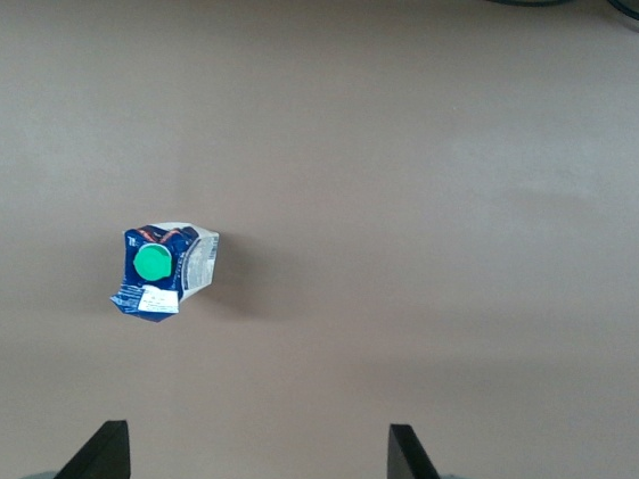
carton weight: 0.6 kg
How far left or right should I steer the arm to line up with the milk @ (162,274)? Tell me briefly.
It's 4.1 inches to the left.
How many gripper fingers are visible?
There are two gripper fingers visible.
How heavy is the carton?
0.6 kg
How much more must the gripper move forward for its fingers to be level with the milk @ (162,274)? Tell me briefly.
About 9.5 inches, forward only.
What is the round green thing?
A cap
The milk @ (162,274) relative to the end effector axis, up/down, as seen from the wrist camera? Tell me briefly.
1.3 inches up in the wrist view.
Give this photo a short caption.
A small carton on a plain surface
